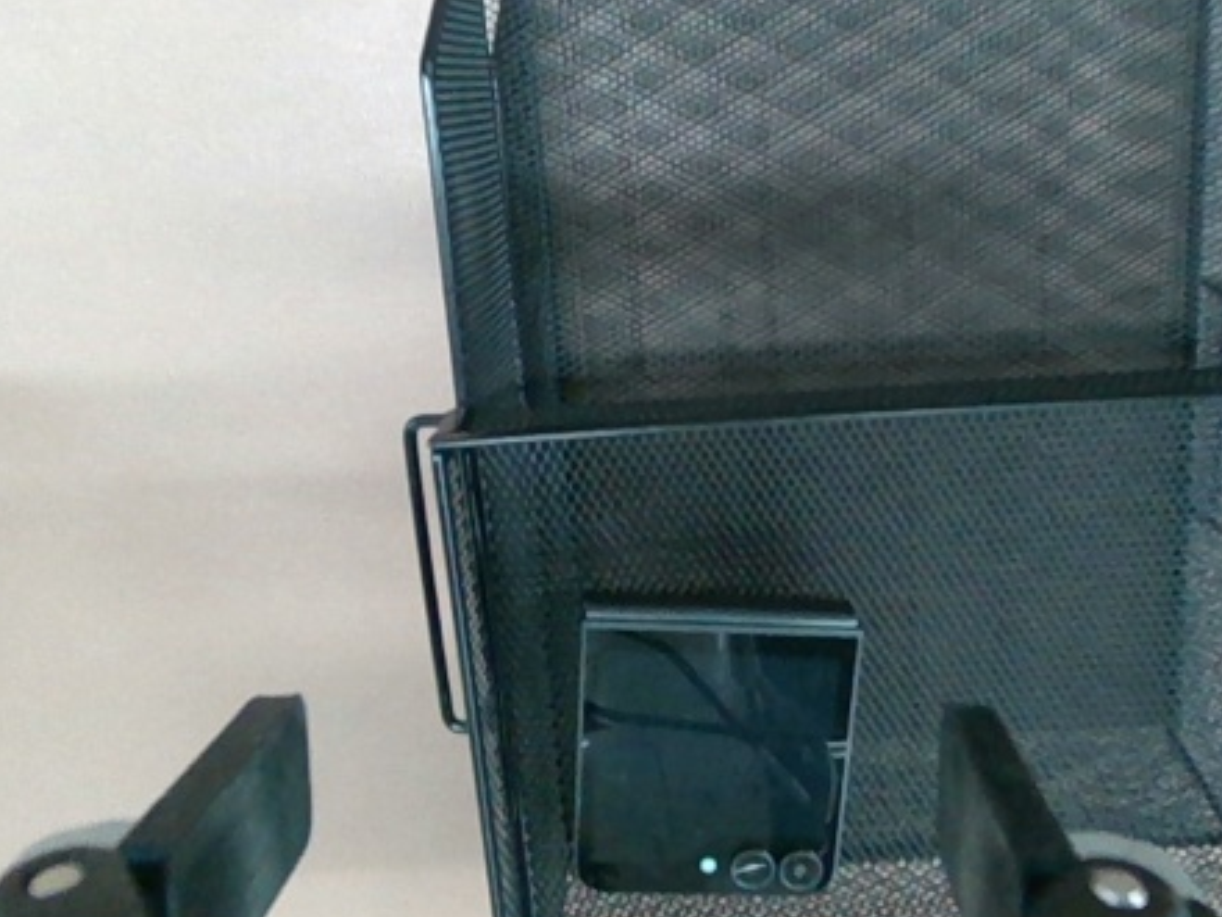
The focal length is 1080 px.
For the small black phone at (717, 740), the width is 70 mm.
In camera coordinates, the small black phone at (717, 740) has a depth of 280 mm.
